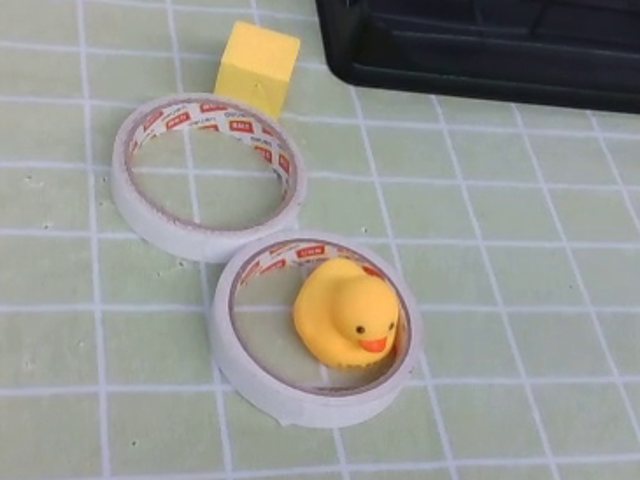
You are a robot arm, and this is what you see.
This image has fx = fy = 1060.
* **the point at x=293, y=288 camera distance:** 48.9 centimeters
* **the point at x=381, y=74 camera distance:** 58.6 centimeters
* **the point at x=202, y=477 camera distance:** 42.0 centimeters
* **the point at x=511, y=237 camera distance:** 54.8 centimeters
